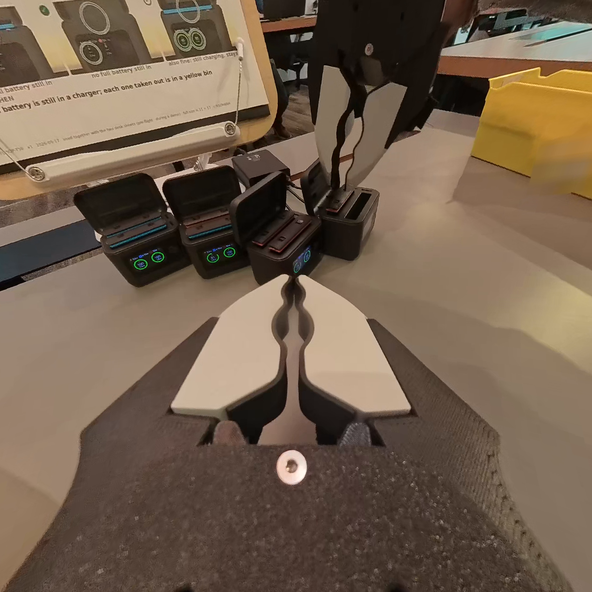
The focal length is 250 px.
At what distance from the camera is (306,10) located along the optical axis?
1.731m

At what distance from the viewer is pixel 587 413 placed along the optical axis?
16.7cm

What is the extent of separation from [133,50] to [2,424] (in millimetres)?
349

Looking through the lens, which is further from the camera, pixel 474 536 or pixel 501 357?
pixel 501 357

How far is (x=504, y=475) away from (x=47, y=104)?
0.463 metres

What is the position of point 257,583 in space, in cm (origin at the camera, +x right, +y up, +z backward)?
(-0.6, -4.2, -3.6)

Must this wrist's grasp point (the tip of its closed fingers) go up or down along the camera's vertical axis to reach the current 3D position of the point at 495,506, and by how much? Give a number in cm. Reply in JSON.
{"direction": "down", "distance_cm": 5.0}

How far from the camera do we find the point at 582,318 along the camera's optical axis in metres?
0.212

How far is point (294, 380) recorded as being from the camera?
196 mm

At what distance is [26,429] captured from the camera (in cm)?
18.5

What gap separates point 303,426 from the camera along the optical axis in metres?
0.174

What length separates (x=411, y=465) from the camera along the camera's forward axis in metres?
0.050

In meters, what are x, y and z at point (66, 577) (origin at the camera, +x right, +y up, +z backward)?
(-0.034, -0.041, -0.036)

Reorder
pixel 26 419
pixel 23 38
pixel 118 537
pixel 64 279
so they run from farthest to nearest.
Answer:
pixel 64 279 > pixel 23 38 > pixel 26 419 > pixel 118 537

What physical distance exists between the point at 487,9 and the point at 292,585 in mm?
311

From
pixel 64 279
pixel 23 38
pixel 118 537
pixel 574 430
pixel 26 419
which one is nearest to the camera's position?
pixel 118 537

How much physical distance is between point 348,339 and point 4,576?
0.229 meters

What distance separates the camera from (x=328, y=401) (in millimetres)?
67

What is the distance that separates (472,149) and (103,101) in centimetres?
52.6

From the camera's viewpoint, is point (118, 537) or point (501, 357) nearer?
point (118, 537)

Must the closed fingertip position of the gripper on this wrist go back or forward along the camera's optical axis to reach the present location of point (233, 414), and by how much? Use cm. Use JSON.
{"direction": "back", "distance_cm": 8.0}

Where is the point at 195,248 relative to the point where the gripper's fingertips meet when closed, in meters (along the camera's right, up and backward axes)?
(-0.097, 0.038, -0.100)

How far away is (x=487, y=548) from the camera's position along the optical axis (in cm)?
4.0

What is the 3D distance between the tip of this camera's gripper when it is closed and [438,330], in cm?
14.9

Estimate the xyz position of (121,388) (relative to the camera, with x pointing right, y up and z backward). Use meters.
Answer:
(-0.142, -0.075, -0.201)

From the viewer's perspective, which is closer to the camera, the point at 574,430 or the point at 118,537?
the point at 118,537

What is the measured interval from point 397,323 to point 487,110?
0.396m
